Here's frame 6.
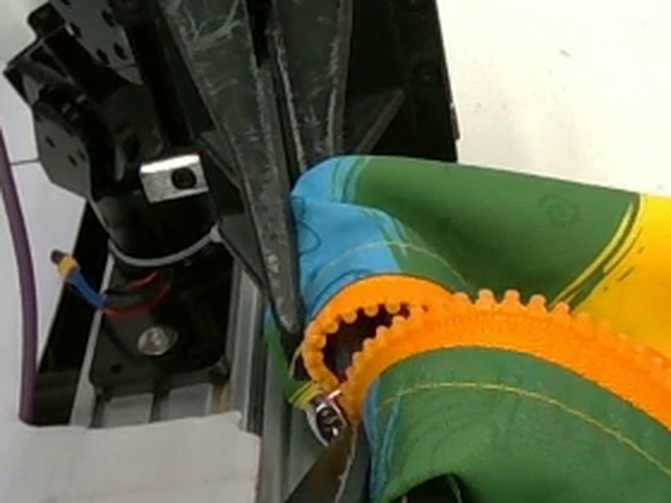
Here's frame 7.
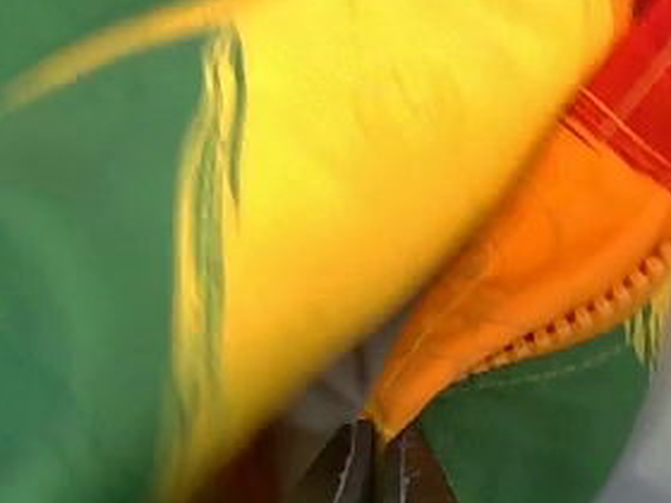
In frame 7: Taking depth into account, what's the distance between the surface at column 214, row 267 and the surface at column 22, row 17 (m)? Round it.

0.15 metres

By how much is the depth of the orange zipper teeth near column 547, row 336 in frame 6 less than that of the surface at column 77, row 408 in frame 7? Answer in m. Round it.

0.03 metres

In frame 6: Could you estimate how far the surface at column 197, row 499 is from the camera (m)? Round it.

0.41 metres

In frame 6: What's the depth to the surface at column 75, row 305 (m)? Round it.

0.52 metres

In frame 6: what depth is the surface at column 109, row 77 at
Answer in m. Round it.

0.41 metres

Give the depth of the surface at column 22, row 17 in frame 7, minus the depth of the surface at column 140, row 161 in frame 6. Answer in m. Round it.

-0.16 metres

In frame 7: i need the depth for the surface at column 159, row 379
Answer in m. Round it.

0.15 metres

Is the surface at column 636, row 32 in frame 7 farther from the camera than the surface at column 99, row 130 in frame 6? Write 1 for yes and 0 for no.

0

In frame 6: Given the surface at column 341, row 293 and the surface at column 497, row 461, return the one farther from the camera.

the surface at column 341, row 293

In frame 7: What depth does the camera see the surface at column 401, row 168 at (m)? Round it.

0.15 metres

